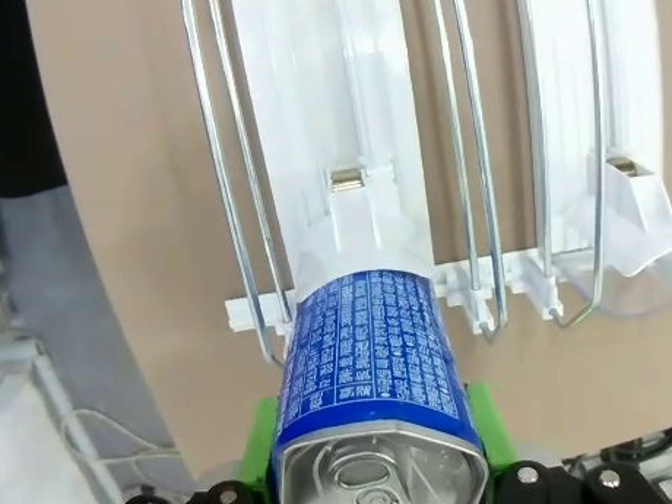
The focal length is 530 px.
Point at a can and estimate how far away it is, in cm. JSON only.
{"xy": [377, 452], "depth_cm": 10.5}
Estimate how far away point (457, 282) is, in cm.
24.4
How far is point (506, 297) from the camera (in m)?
0.256
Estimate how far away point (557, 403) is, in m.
0.286
